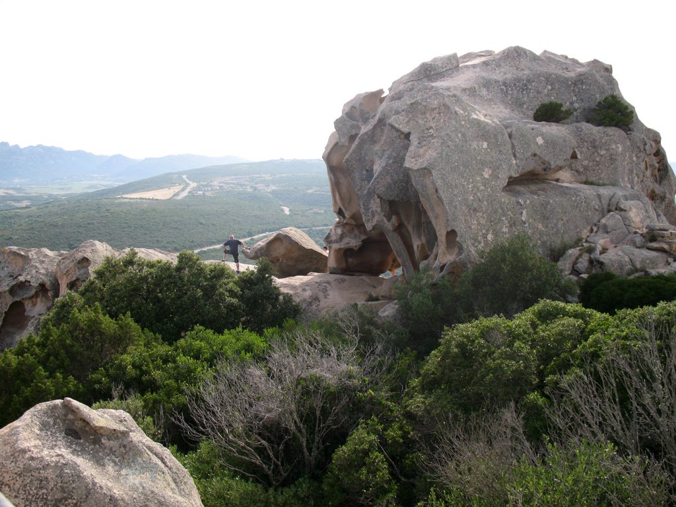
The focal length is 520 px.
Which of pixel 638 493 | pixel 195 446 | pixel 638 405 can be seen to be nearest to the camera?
pixel 638 493

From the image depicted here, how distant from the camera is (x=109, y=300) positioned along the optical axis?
59.2ft

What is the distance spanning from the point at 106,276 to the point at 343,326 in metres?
9.26

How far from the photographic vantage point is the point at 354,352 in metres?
14.1

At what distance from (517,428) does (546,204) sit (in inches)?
465

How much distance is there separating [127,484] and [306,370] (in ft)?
19.5

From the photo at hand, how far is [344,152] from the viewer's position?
1017 inches

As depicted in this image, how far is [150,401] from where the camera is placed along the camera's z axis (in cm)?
1259

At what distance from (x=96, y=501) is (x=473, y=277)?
486 inches

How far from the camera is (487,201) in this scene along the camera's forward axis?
17578 millimetres

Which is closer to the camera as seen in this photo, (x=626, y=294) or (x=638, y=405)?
(x=638, y=405)

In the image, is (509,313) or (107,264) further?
(107,264)

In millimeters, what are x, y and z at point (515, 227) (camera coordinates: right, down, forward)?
(6005, -883, 17781)

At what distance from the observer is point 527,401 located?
9.55 m

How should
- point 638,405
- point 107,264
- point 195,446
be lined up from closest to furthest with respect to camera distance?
point 638,405, point 195,446, point 107,264

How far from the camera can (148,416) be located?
12.3m

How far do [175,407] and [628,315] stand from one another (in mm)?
10274

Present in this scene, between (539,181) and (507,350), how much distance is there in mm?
11504

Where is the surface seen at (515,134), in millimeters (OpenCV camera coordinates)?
(6361, -4260, 18766)

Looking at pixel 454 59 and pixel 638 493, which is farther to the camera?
pixel 454 59

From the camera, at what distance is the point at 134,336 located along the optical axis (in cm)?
1532

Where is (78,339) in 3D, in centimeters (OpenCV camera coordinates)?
(-719, 239, 1455)

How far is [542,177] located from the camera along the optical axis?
65.8ft
